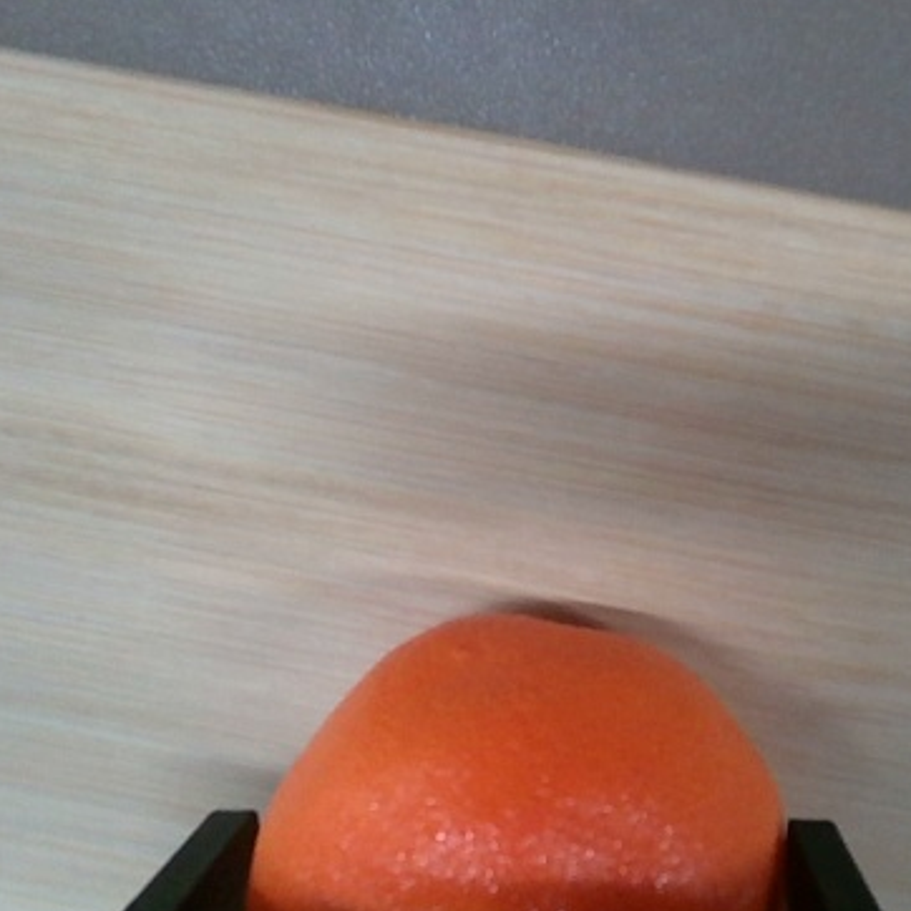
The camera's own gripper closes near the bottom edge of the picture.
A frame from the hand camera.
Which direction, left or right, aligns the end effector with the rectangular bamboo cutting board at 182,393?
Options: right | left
left
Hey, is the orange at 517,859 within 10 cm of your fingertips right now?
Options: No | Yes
Yes
